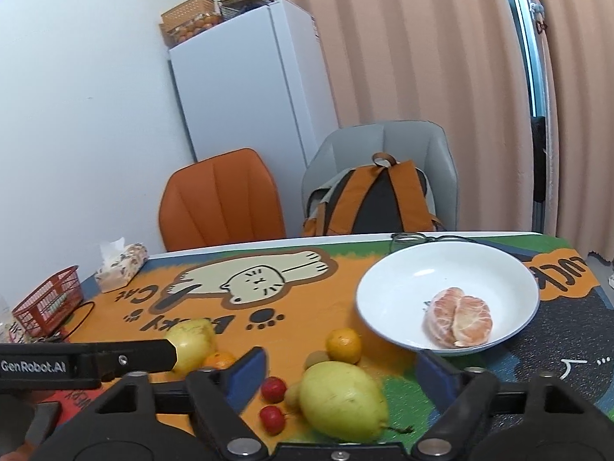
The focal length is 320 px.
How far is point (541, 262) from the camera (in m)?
0.406
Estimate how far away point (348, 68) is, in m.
1.339
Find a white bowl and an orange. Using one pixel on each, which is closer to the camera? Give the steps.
White bowl: at (394, 293), depth ~ 39.1 cm
Orange: at (344, 346), depth ~ 30.6 cm
Comparison: 30.6 < 39.1
Closer to the camera: orange
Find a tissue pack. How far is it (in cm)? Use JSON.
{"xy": [124, 262], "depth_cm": 63.0}
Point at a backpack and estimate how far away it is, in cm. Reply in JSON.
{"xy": [387, 195], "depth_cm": 78.9}
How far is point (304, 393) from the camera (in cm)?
24.3
